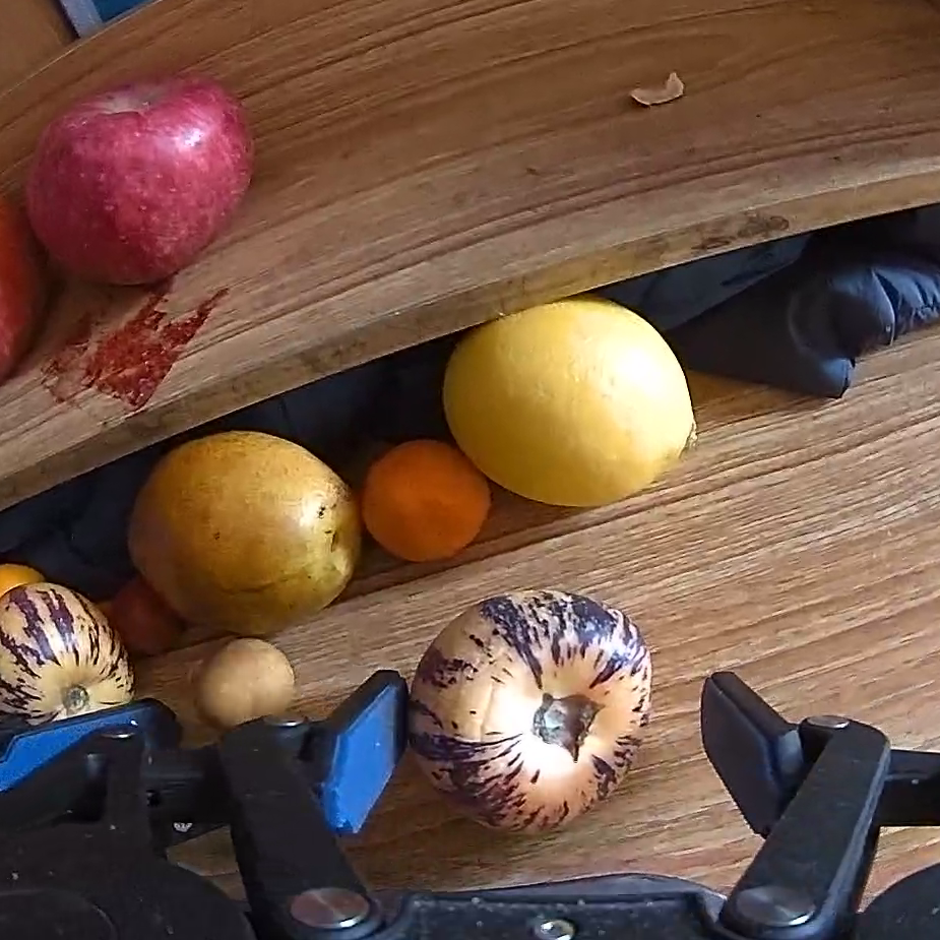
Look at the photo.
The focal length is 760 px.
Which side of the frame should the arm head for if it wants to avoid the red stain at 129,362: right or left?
right
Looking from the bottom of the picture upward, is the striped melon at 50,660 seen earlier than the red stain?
yes
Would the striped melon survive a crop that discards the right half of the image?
yes
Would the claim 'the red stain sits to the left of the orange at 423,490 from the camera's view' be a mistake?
no
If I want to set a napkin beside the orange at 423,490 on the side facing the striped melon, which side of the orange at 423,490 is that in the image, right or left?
left
